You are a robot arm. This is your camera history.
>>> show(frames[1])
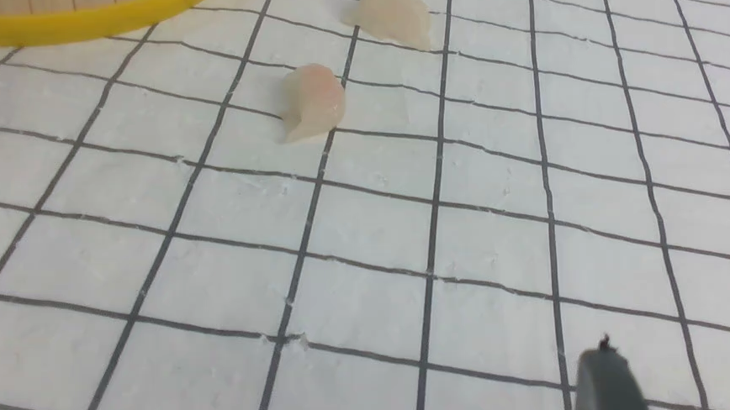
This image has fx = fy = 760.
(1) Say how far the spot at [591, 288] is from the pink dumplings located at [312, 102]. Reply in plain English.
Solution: The distance is about 14.8 cm.
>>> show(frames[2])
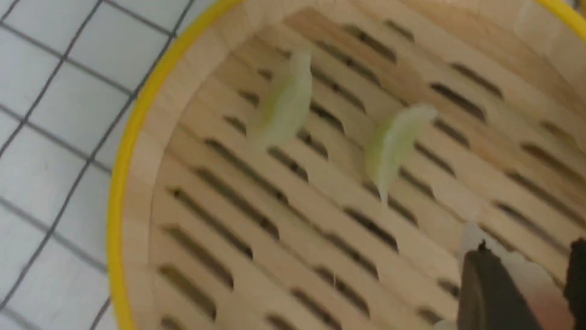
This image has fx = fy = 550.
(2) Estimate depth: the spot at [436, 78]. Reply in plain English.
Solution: Looks like 25.9 cm.
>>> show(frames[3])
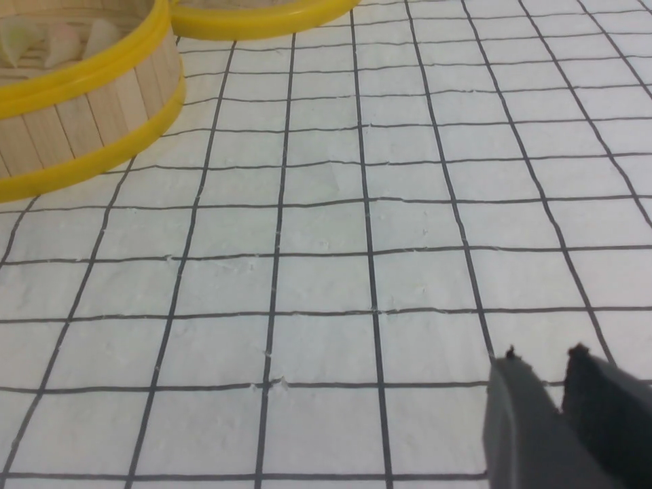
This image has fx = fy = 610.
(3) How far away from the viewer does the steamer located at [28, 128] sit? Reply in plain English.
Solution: It's 34.4 cm away.
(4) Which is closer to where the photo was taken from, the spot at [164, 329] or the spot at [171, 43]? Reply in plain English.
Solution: The spot at [164, 329] is the nearer one.
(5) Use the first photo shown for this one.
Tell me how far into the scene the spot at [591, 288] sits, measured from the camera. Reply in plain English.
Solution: That's 28.8 cm.
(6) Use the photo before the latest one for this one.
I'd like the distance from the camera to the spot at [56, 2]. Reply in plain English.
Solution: It's 32.2 cm away.
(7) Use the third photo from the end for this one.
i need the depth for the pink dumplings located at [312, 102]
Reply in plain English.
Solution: Around 34.7 cm.
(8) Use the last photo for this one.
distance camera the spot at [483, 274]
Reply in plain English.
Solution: It's roughly 30.3 cm from the lens.
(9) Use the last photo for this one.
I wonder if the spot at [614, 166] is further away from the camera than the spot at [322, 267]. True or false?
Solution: True.
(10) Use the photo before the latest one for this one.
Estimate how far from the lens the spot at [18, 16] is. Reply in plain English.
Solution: 32.4 cm or so.
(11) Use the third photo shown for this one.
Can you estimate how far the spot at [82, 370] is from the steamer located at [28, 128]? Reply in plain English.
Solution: My estimate is 15.5 cm.
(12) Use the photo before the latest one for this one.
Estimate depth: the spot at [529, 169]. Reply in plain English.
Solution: It's roughly 23.9 cm from the lens.
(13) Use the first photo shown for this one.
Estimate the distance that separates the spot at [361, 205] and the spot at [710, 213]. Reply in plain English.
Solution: Looks like 15.5 cm.
